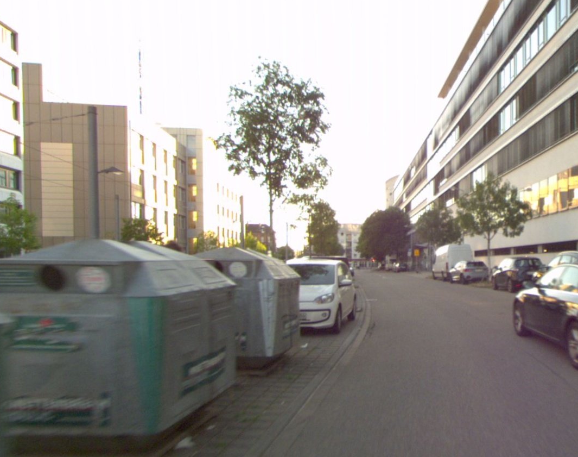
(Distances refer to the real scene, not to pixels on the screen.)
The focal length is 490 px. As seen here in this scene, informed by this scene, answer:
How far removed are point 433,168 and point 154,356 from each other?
6976 cm

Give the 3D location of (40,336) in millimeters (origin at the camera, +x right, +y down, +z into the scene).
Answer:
(-1537, 734, 3860)

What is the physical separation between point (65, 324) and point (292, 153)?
918cm

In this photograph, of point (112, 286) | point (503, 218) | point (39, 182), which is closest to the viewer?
point (112, 286)

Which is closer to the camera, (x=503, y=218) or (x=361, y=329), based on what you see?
(x=361, y=329)

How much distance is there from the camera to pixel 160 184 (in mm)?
82836

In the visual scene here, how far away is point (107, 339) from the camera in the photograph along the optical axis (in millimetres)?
3773

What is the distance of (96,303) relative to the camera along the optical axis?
12.5 ft

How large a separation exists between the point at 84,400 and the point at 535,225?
1185 inches

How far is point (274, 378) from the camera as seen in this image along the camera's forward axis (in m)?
6.91

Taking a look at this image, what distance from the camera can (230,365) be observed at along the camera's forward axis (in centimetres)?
519

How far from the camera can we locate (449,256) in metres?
32.0

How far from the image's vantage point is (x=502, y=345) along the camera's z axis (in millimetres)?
8111

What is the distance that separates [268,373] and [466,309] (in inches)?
367

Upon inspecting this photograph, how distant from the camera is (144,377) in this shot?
12.2 ft

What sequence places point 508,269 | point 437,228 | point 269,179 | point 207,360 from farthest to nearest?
point 437,228, point 508,269, point 269,179, point 207,360

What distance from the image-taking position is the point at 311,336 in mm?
10439

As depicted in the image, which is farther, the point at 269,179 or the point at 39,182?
the point at 39,182

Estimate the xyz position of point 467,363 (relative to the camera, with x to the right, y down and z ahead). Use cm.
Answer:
(272, 206, 707)

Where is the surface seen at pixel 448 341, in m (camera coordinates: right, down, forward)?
(3.05, 2.17, 9.01)

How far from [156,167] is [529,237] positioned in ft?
201

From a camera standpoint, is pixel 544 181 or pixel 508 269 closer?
pixel 508 269

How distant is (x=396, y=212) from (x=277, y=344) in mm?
73316
